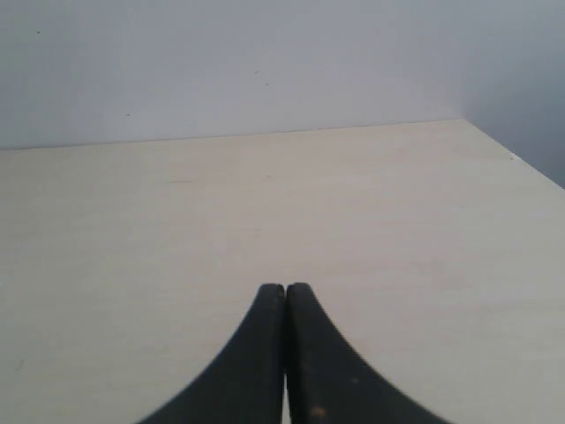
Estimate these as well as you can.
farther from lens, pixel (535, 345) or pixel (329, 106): pixel (329, 106)
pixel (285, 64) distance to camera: 62.6 cm
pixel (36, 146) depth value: 65.6 cm
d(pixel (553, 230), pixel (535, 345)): 17.6 cm
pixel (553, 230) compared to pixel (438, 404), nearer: pixel (438, 404)
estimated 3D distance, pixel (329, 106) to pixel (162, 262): 37.4 cm
